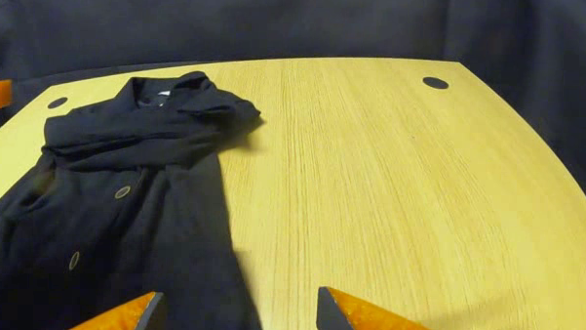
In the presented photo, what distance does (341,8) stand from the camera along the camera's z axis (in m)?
0.73

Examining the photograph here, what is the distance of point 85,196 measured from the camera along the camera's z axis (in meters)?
0.35

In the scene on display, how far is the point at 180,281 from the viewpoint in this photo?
259 millimetres

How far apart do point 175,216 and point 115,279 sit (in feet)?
0.34

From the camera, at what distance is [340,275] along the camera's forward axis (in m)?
0.27

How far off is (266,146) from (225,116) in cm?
7.2

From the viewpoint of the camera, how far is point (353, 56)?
0.82 m

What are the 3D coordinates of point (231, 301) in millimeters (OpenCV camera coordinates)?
(-47, 128, 242)

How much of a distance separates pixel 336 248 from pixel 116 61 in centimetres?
91.2

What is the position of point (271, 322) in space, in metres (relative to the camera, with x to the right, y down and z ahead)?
(-0.012, 0.143, 0.231)

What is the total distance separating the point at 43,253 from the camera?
264mm

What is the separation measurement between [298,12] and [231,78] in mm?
304

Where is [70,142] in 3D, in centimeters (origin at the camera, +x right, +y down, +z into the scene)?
(-32.4, -4.5, 39.2)

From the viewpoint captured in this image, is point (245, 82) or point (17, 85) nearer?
point (245, 82)

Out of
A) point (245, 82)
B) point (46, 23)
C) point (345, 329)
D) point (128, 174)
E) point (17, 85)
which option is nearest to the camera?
point (345, 329)

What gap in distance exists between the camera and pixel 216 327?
0.22m

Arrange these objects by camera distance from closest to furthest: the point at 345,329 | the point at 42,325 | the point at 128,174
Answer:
the point at 345,329 < the point at 42,325 < the point at 128,174

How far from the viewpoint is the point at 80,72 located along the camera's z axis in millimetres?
848

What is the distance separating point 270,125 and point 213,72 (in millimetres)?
301

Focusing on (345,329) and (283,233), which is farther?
(283,233)

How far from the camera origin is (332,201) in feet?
1.14

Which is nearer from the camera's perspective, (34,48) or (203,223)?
(203,223)

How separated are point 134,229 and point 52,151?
0.24 m
